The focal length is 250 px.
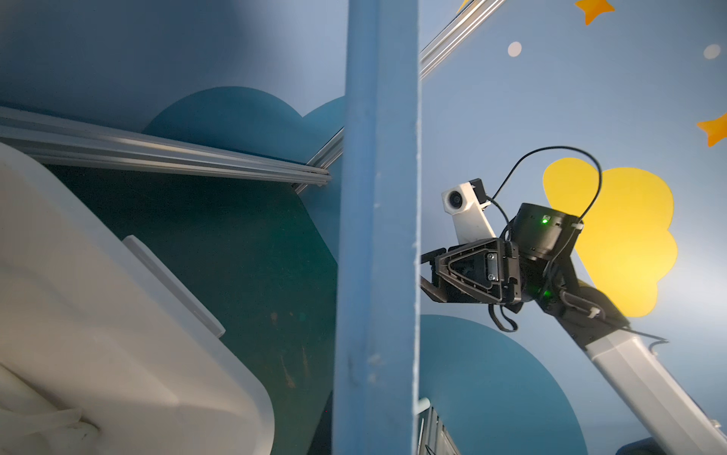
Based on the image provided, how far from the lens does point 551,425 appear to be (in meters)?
0.645

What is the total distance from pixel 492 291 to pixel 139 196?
0.463 metres

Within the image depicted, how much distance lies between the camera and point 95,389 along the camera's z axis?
7.50 inches

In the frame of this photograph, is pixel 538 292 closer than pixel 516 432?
Yes

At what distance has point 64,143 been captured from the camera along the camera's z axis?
0.799 feet

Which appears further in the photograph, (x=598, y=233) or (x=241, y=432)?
(x=598, y=233)

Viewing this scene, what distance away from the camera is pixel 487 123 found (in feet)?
1.948

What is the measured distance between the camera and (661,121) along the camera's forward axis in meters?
0.502

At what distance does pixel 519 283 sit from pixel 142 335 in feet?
1.066

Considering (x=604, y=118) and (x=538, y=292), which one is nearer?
(x=538, y=292)

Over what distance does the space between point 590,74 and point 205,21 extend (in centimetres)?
69.5

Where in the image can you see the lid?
(378, 236)

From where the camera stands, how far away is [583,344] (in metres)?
0.298

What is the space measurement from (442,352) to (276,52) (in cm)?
71.9

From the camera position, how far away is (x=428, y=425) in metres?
0.073

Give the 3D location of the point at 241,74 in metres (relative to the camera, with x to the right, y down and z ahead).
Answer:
(-0.161, -0.227, 0.350)

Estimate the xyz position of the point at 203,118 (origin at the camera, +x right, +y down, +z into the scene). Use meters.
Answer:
(-0.228, -0.183, 0.376)

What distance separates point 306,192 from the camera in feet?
2.451
